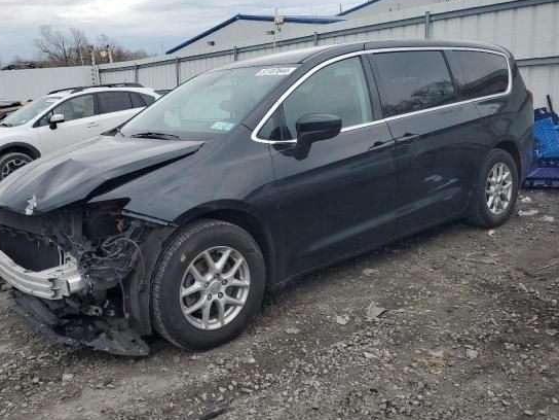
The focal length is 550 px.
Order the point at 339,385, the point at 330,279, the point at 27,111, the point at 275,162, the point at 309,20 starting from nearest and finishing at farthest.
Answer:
1. the point at 339,385
2. the point at 275,162
3. the point at 330,279
4. the point at 27,111
5. the point at 309,20

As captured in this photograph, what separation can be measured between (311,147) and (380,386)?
1660 mm

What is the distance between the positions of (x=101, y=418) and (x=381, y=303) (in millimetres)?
2112

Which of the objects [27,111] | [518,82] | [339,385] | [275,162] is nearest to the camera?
[339,385]

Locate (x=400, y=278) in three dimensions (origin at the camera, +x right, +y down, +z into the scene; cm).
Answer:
(98, 56, 451)

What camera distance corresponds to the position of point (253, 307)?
362 cm

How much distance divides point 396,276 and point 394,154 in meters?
1.00

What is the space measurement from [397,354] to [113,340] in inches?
66.8

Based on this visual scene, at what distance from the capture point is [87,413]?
9.54ft

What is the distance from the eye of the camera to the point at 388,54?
4.60m

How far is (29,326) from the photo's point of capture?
3.95 metres

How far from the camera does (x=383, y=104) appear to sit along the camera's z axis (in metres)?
4.41

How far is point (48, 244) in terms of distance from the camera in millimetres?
3336

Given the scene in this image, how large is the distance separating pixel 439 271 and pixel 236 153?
6.99ft

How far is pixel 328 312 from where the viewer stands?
3957 mm

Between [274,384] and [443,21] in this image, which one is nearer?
[274,384]

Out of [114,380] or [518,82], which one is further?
[518,82]

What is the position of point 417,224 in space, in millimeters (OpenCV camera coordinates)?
(1178, 126, 4724)

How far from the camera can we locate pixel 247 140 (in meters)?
3.63

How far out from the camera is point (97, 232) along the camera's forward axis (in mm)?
3164

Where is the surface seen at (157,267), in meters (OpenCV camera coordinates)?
(-0.71, 0.33, 3.18)

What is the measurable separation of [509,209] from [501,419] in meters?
3.38

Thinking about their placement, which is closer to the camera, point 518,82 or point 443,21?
point 518,82
